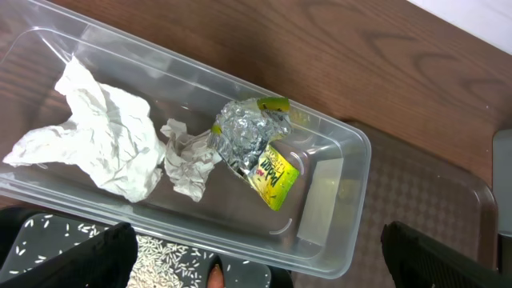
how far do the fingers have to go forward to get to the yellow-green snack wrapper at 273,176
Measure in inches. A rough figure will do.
Approx. 7 inches.
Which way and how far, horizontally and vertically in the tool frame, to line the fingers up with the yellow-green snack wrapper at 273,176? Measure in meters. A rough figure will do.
You'd move 0.02 meters to the right and 0.09 meters down.
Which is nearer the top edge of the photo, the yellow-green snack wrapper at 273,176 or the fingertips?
The yellow-green snack wrapper at 273,176 is nearer the top of the photo than the fingertips.
